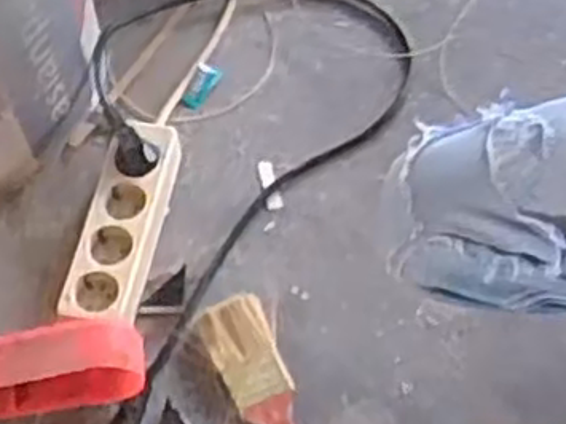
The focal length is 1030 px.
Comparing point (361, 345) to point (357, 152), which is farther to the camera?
point (357, 152)

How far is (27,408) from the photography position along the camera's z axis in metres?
0.792

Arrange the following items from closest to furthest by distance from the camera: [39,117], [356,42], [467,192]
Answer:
[467,192]
[39,117]
[356,42]

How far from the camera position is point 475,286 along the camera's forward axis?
660 mm

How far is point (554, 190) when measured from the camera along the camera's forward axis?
62.5cm

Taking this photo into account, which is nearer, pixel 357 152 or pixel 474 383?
pixel 474 383

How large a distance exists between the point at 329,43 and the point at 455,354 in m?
0.333

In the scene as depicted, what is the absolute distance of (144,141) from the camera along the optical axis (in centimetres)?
89.2

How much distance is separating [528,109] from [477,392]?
246mm

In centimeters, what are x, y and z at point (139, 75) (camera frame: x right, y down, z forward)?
(-13.5, -12.8, 97.3)

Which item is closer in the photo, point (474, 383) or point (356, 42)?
point (474, 383)

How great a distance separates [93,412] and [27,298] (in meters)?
0.128

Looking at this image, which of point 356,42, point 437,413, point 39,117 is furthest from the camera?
point 356,42

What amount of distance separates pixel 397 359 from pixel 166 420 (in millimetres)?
189

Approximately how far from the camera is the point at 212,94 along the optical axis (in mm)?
968

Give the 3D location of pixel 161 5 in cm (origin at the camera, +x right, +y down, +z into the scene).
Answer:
(-11.9, -20.3, 101.8)

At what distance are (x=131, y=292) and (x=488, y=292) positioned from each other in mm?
309

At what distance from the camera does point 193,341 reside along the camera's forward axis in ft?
2.705

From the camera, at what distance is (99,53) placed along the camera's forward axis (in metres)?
0.971

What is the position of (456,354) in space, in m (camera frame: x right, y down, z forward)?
(0.138, 0.113, 0.814)

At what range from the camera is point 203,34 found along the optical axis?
39.68 inches

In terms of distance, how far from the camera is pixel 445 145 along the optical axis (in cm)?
67.6

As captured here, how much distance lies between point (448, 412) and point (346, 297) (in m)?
0.125
